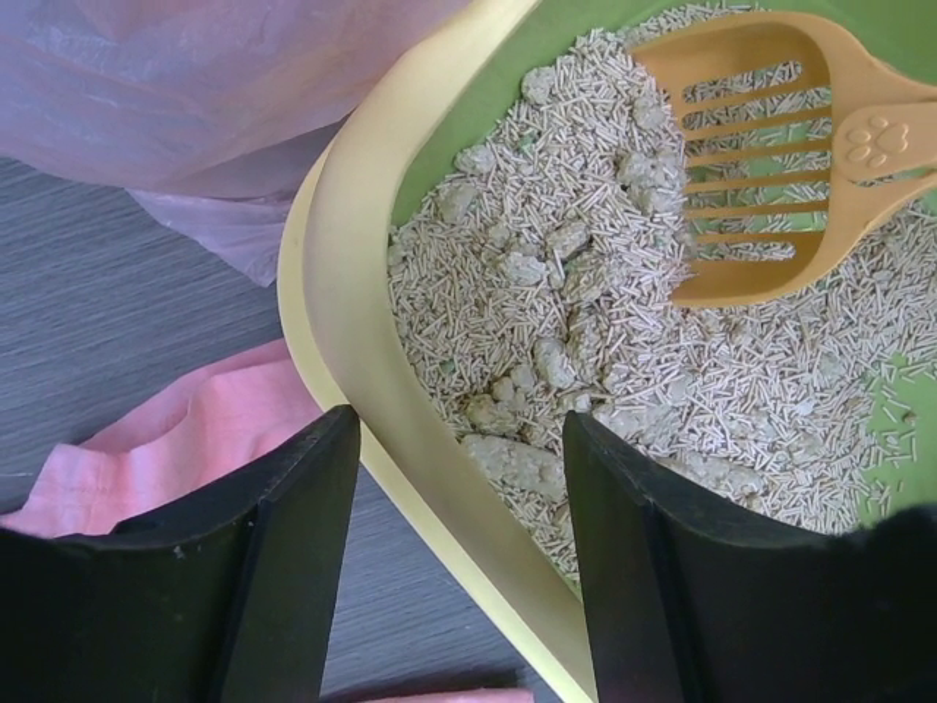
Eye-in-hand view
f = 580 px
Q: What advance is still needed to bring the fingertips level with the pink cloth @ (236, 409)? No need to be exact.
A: I'd say 5 centimetres.
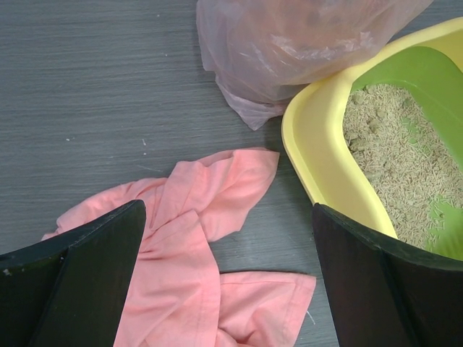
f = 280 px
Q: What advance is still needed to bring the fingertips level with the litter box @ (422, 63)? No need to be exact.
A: I'd say 29 centimetres.
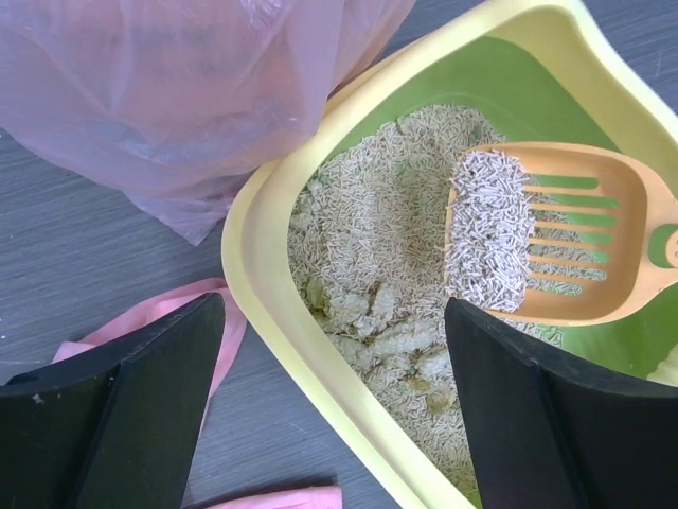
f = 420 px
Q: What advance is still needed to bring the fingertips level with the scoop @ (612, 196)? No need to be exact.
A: I'd say 10 centimetres.
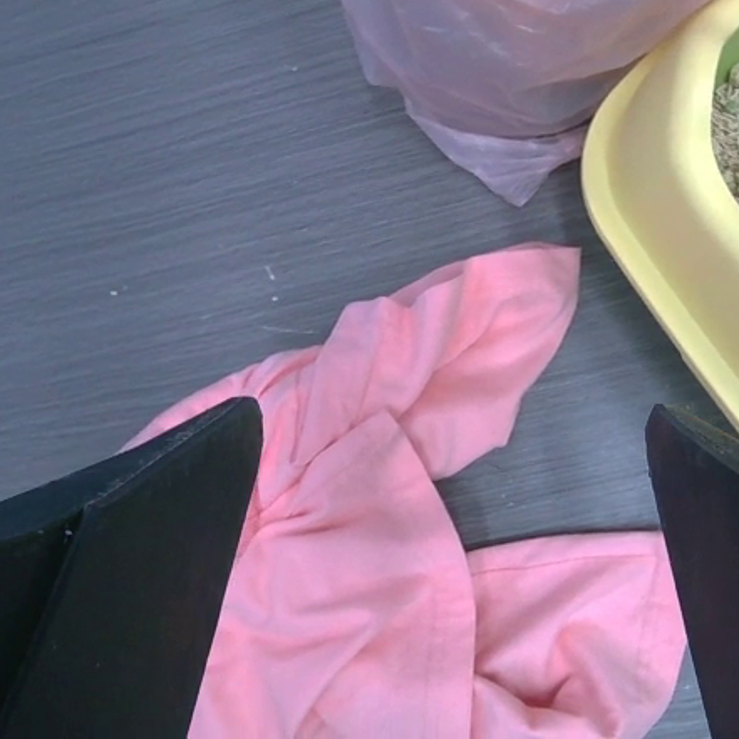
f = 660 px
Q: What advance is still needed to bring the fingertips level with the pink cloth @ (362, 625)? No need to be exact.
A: I'd say 2 centimetres.
